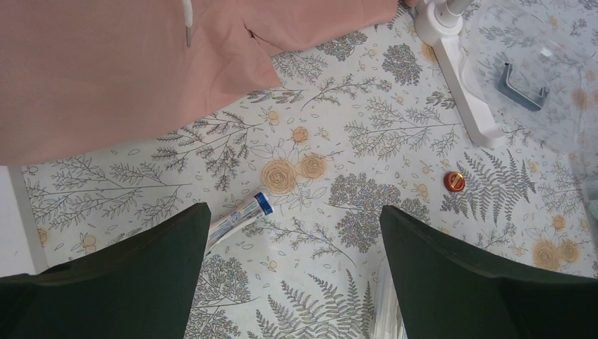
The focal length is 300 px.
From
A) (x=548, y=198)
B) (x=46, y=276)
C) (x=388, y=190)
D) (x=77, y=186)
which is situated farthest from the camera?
(x=548, y=198)

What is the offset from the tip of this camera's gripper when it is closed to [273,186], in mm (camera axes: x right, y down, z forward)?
(-27, -4, 182)

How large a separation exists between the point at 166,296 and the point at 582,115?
0.615m

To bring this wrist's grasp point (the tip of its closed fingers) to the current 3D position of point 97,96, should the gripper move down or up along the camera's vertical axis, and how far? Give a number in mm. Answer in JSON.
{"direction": "up", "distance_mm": 67}

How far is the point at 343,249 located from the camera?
0.334 m

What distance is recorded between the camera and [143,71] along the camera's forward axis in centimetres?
19.6

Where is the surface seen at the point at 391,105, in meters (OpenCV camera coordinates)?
(0.116, -0.086, 0.388)

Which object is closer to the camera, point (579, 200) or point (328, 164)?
point (328, 164)

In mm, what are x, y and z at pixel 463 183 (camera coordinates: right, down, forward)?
(206, 13, 380)

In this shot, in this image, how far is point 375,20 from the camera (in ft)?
1.278

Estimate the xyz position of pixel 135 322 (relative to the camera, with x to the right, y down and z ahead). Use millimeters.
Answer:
(-45, 41, 83)

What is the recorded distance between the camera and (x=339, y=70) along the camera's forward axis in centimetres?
38.1

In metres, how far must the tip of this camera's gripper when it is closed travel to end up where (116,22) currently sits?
0.133

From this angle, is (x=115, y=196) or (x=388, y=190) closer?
(x=115, y=196)

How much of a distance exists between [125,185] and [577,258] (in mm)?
566

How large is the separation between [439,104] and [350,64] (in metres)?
0.134

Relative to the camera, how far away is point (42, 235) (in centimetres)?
27.4

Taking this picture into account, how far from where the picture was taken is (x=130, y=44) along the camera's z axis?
0.561 ft

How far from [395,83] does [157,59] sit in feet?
0.970

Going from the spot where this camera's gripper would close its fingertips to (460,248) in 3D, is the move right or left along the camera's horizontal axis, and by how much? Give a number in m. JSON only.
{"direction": "right", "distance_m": 0.051}

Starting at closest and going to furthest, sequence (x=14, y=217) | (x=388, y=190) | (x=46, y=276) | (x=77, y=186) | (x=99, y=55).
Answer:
1. (x=46, y=276)
2. (x=99, y=55)
3. (x=14, y=217)
4. (x=77, y=186)
5. (x=388, y=190)

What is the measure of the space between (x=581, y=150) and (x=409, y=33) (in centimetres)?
31.4

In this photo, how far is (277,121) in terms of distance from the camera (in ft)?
1.141

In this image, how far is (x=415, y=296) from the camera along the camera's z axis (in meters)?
0.107

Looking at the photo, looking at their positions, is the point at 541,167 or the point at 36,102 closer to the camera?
the point at 36,102

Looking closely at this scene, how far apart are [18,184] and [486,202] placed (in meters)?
0.509

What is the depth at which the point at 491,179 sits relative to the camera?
0.400 meters
